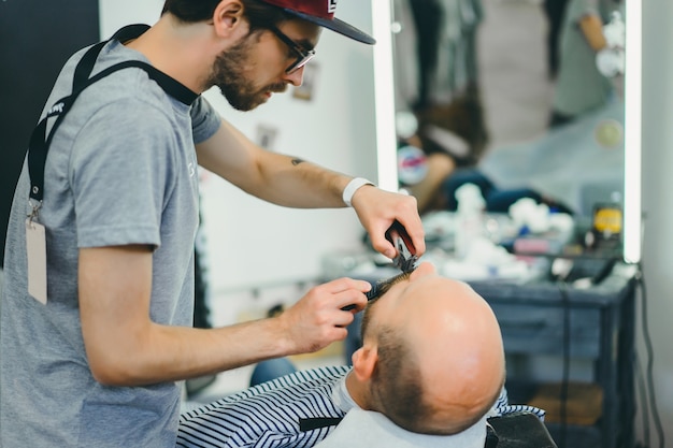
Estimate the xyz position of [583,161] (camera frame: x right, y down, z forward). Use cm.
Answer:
(83, -21, 262)

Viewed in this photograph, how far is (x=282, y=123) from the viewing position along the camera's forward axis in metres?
3.01

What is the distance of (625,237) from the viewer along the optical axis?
251cm

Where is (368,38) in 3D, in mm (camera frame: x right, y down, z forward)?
(56, -331, 1391)

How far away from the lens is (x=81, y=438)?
46.4 inches

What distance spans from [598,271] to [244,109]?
1566 mm

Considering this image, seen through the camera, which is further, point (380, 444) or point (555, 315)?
point (555, 315)

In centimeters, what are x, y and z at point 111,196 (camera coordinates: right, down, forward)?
(-30, -4, 104)

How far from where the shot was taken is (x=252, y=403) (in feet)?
4.68

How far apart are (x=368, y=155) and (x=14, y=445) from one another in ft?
7.05

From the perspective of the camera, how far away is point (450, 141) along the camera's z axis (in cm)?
282

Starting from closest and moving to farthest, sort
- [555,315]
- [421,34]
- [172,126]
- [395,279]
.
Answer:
1. [172,126]
2. [395,279]
3. [555,315]
4. [421,34]

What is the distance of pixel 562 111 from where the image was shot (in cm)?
265

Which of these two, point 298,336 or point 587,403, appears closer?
point 298,336

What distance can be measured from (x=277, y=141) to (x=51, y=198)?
6.25 feet

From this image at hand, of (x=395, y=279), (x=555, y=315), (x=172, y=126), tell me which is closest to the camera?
(x=172, y=126)

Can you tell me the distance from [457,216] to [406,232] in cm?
143

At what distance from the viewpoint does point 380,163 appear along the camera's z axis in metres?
2.88

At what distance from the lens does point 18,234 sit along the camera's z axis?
1242mm

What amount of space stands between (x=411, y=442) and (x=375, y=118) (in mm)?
2021

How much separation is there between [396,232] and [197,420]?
50 centimetres

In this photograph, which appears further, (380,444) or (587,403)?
(587,403)

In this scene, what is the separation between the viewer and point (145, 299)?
1082mm
